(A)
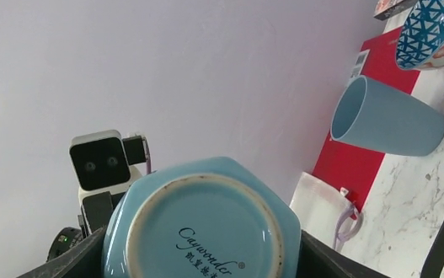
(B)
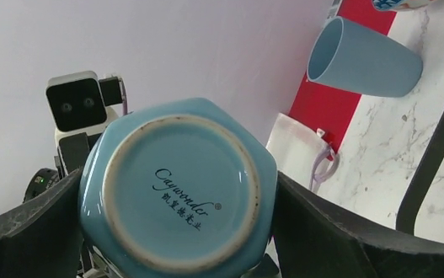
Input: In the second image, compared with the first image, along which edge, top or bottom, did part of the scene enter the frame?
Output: Bottom
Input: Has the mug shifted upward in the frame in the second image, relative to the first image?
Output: Yes
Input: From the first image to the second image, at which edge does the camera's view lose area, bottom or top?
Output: Top
